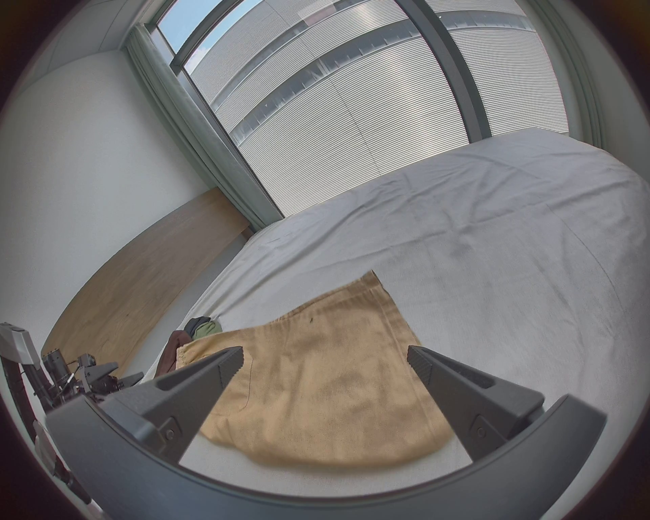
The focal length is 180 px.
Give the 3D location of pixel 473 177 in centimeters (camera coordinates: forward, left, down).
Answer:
(37.5, -42.1, -23.4)

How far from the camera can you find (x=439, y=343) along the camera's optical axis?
0.167 metres

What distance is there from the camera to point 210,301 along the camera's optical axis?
67.7 cm

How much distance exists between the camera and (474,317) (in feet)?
0.534

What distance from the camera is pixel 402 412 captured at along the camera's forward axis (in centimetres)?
12.2

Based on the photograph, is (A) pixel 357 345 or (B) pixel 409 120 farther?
(B) pixel 409 120

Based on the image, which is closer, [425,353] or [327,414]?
[425,353]

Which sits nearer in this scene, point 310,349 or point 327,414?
point 327,414

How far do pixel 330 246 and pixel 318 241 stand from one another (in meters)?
0.080

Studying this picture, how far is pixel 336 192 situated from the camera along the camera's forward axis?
1.073 meters

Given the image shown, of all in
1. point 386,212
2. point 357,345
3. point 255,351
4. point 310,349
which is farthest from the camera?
point 386,212

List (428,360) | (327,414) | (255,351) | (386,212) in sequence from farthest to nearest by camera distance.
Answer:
(386,212) > (255,351) > (327,414) > (428,360)

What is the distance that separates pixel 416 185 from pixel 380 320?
1.637ft

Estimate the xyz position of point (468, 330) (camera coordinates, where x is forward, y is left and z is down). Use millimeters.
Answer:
(157, -164, 80)

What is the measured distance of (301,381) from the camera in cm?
20.3

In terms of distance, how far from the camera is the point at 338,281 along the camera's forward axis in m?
0.356

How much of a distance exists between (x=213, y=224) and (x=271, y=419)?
1.180 metres

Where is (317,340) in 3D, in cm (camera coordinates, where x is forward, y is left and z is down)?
(25.4, 1.1, 12.2)

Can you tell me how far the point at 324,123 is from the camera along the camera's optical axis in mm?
835

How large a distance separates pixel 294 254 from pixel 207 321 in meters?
0.350

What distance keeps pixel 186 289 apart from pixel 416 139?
150.2cm

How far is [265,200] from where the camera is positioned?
114.0cm

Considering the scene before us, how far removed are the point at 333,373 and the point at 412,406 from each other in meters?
0.100
